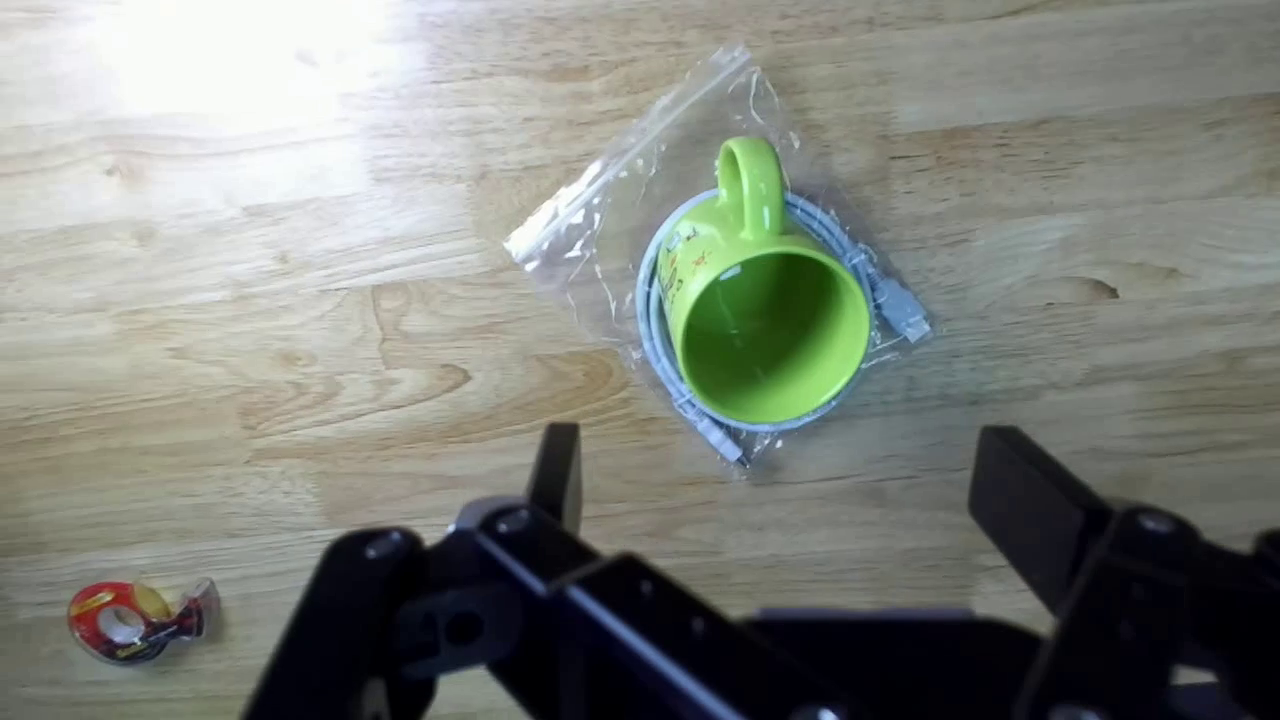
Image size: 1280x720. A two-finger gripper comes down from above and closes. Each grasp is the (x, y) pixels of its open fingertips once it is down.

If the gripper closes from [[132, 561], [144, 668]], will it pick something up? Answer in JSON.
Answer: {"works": true}

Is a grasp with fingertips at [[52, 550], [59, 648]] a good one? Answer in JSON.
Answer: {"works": false, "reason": "misses"}

